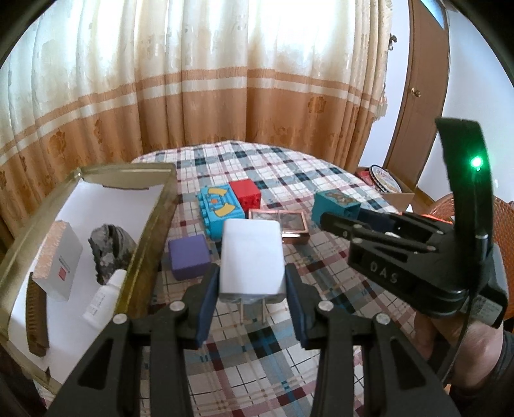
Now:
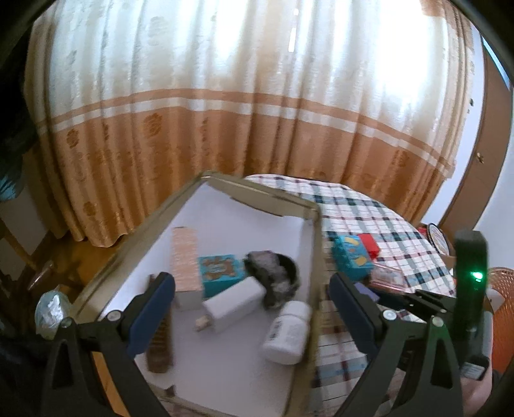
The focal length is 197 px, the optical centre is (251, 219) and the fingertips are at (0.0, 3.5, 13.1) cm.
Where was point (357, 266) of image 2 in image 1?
[217, 218]
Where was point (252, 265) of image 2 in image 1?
[92, 242]
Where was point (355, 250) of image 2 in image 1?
[219, 199]
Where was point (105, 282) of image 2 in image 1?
[7, 286]
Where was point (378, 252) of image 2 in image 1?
[260, 196]
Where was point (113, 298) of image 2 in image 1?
[15, 301]
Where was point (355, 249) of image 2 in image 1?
[220, 198]
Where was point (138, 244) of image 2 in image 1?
[27, 246]
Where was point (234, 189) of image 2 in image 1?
[104, 177]
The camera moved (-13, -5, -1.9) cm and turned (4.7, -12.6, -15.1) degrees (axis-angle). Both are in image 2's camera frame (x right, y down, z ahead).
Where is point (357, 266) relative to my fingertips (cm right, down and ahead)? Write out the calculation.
Same point in image 1: (217, 218)
Lens distortion: too large to triangulate
Depth ~ 22.4 cm
Right of the camera ~ 13.8 cm
Down from the camera ~ 6.2 cm
From the fingertips = (right, down, depth) - fingertips = (13.8, 6.2, 22.4) - (0.0, 3.5, 13.1) = (13.8, 2.7, 9.3) cm
Would the fingertips close on that exact spot? no
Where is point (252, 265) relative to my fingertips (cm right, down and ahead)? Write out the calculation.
Same point in image 1: (92, 242)
Lens distortion: too large to triangulate
Depth ~ 20.4 cm
Right of the camera ~ 0.2 cm
Down from the camera ~ 4.9 cm
From the fingertips = (right, down, depth) - fingertips = (0.2, 4.9, 20.4) - (0.0, 3.5, 13.1) = (0.2, 1.4, 7.3) cm
Would the fingertips close on that exact spot? no
